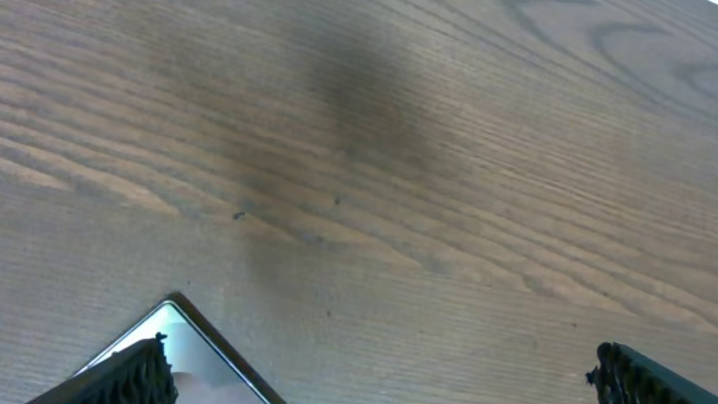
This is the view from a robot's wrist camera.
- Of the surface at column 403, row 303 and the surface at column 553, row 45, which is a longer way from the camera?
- the surface at column 553, row 45
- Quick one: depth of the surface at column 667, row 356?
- 0.338 metres
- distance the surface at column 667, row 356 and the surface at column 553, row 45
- 0.277 metres
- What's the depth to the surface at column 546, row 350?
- 0.316 metres
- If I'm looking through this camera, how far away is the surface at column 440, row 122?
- 0.342 metres
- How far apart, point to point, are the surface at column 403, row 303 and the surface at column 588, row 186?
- 0.188 metres
